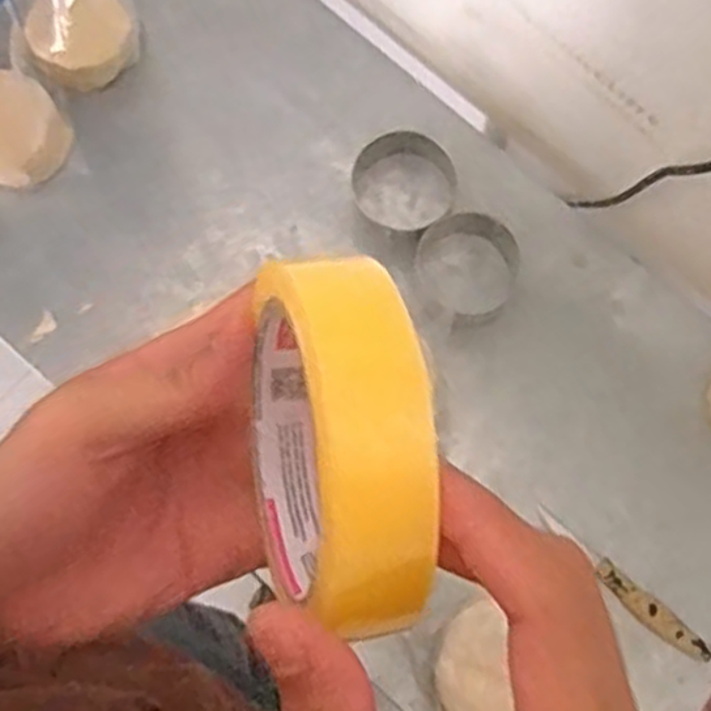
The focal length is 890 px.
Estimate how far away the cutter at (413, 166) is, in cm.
72.9
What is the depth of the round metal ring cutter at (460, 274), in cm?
71.0
